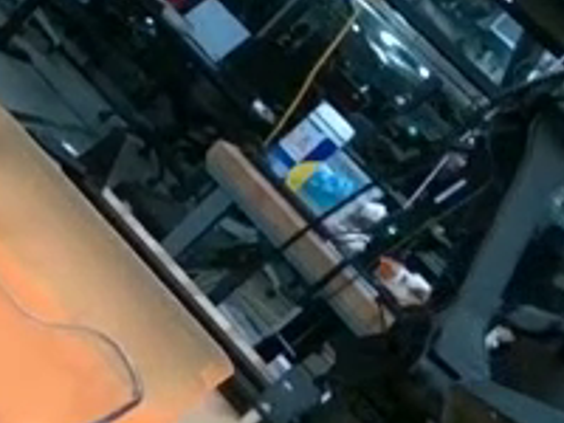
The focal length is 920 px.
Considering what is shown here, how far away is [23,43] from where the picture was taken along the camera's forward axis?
12.037 feet

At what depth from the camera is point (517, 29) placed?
3745 millimetres

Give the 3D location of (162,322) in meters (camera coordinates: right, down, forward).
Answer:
(-0.086, 0.079, 0.645)

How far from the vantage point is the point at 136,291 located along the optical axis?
25.38 inches

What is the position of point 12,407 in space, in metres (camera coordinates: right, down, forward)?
(-0.142, 0.104, 0.466)

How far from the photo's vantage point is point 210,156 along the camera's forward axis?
2.039m

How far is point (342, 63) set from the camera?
3.708 metres

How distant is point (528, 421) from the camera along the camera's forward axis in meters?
0.097

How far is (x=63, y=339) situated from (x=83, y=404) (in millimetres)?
36

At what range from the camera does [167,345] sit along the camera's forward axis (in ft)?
2.097

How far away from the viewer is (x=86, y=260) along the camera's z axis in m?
0.646

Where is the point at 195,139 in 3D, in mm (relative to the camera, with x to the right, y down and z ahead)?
(-356, -288, 3718)

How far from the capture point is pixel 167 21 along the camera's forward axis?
144.65 inches
